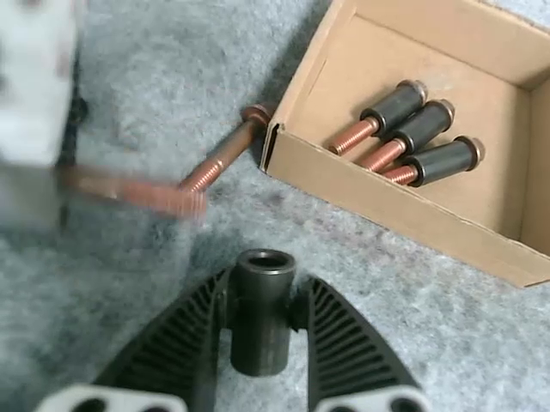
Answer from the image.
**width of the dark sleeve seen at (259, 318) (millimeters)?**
19 millimeters

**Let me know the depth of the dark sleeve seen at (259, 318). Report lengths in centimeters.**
11.2 centimeters

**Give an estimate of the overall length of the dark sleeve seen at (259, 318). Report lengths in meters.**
0.038 meters

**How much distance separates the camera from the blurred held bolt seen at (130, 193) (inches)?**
6.9 inches

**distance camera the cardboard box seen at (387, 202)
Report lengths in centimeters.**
18.4 centimeters

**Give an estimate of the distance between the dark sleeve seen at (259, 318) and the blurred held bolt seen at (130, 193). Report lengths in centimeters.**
9.7 centimeters

